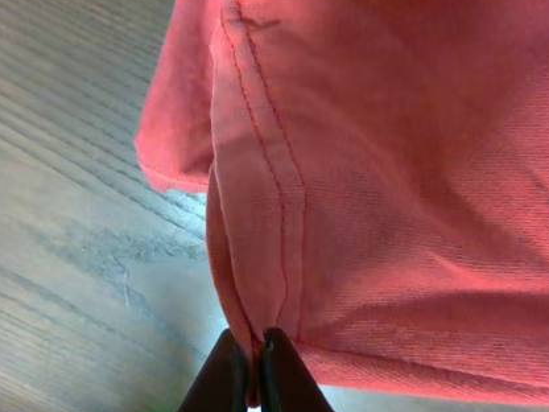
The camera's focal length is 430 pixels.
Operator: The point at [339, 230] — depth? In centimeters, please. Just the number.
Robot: 16.3
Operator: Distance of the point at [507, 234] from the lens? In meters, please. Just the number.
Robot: 0.147
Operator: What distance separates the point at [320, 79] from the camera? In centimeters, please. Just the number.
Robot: 15.2
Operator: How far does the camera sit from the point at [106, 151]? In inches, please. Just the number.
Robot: 7.6
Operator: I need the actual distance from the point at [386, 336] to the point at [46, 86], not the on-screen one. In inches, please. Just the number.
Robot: 7.0
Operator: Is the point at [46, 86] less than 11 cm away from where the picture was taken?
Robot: No
